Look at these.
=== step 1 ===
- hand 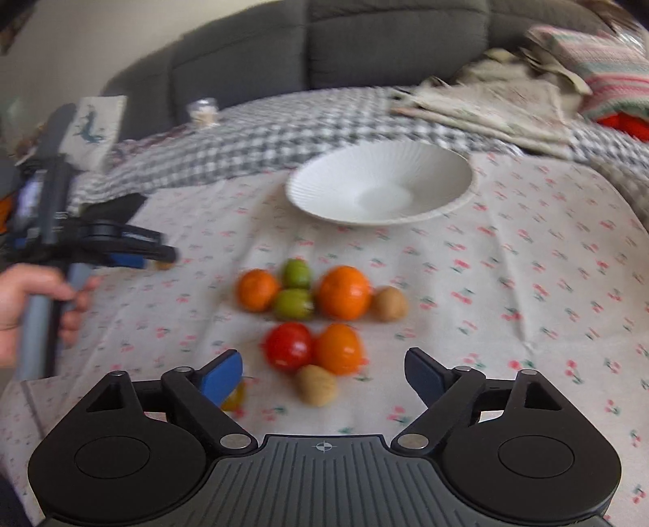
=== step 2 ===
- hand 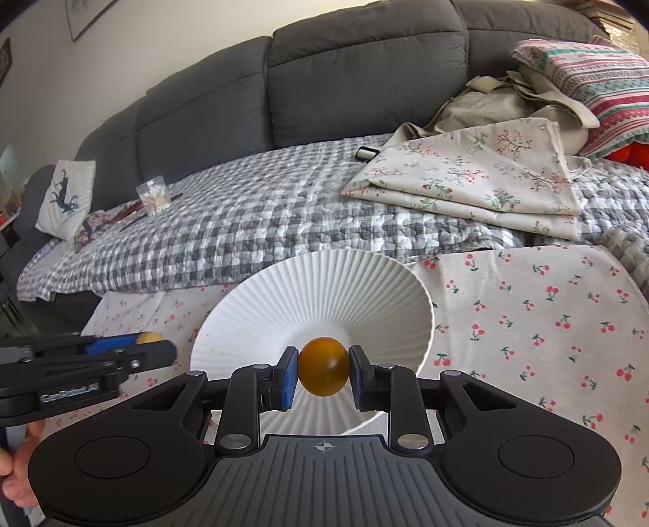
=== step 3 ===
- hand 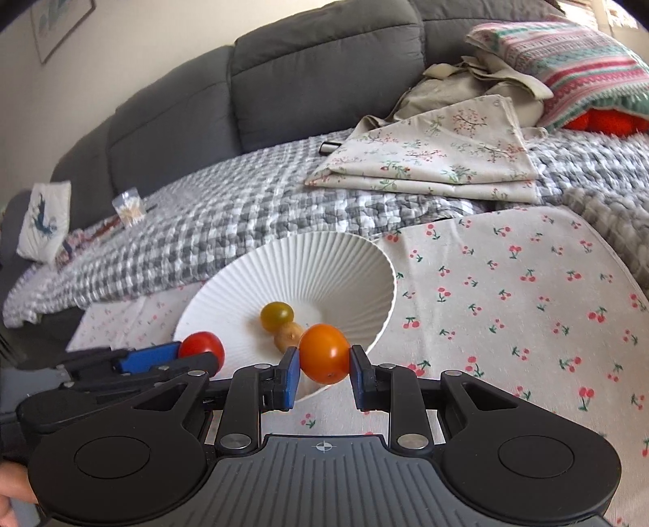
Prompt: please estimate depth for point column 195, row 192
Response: I'd estimate 61.9 cm.

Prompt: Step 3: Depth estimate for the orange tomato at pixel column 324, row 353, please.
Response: Its depth is about 13.5 cm.

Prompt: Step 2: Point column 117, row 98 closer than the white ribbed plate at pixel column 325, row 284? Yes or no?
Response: No.

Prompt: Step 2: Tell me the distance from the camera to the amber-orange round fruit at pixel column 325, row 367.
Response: About 12.8 cm from the camera.

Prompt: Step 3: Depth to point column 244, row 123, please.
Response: The camera is 80.2 cm from point column 244, row 123.

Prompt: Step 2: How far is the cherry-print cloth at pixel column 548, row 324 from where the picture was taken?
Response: Its depth is about 20.9 cm.

